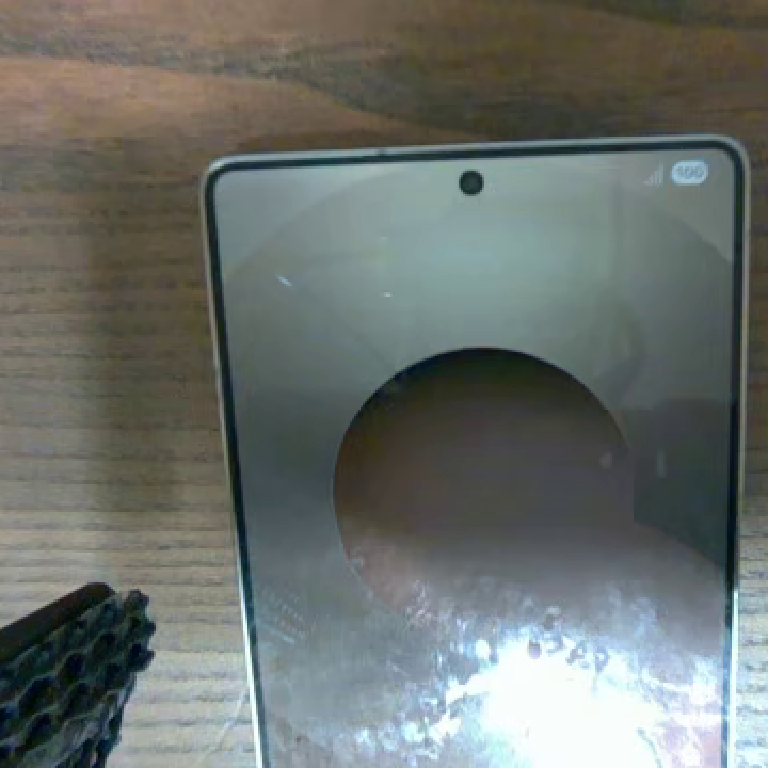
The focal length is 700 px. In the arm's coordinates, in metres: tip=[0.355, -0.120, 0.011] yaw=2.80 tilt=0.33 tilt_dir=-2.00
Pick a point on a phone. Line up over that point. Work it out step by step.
Phone: pixel (478, 297)
Where the gripper would land: (460, 601)
Offset right in the picture ≈ 0.002 m
Offset up in the picture ≈ 0.045 m
Picture right, in the arm's axes = (cos(yaw), sin(yaw)) = (cos(2.80), sin(2.80)) = (-0.942, 0.335)
Picture up, in the arm's axes = (-sin(yaw), cos(yaw)) = (-0.335, -0.942)
Move = offset right × picture right + offset up × picture up = 0.002 × (-0.942, 0.335) + 0.045 × (-0.335, -0.942) = (-0.017, -0.042) m
Target = tip + move = (0.355, -0.120) + (-0.017, -0.042) = (0.338, -0.162) m
Length of the move = √((-0.017)² + (-0.042)²) = 0.045 m
Lined up before the move (within 0.02 m)? 0.045 ≥ 0.02, so no
